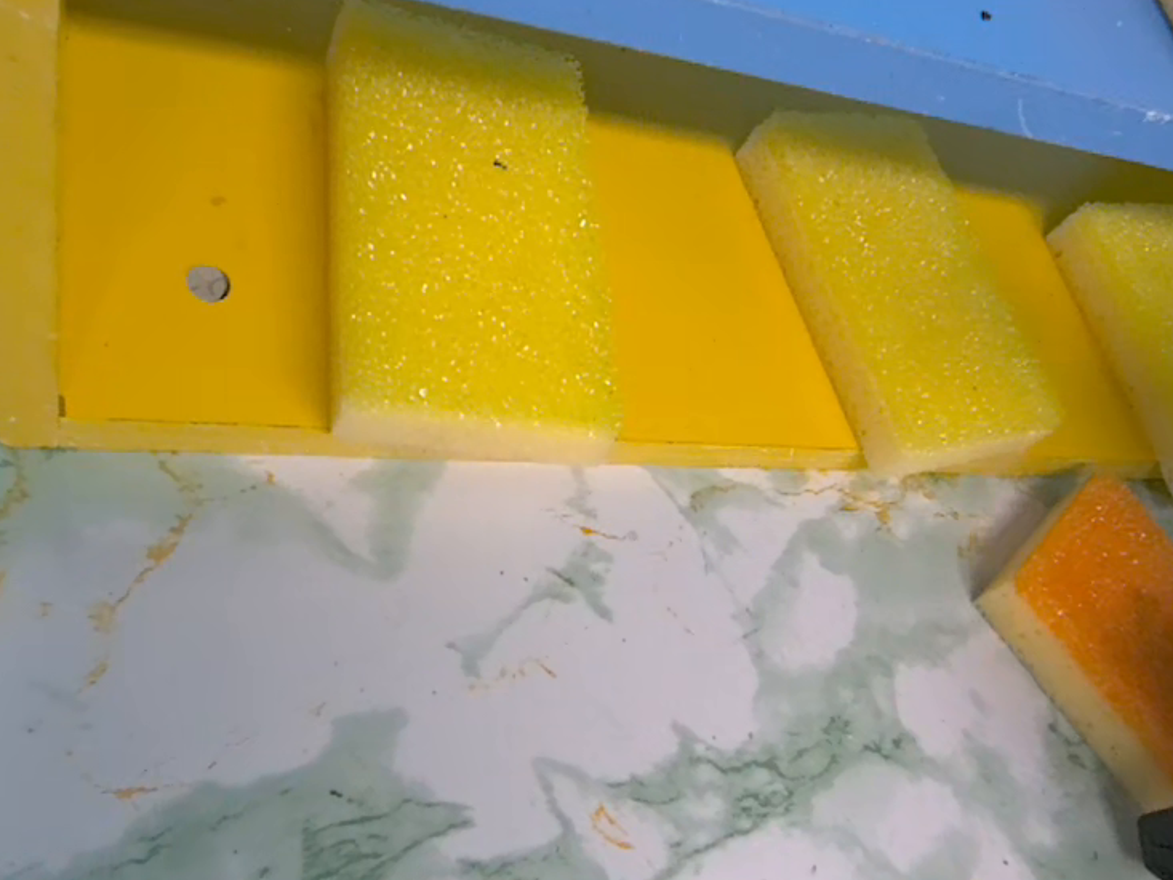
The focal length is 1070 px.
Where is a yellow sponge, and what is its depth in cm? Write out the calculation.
Pixel: (476, 368)
Edge pixels: (330, 232), (596, 226)
Span in pixels = sqrt((596 - 330)^2 + (232 - 226)^2) = 266 px
True span ≈ 7.0 cm
Depth = focal length * true span / span in pixels = 1070 * 7.0 / 266 = 28.2 cm
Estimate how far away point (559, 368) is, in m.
0.268
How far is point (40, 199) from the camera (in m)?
0.173
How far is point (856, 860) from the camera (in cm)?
28.2
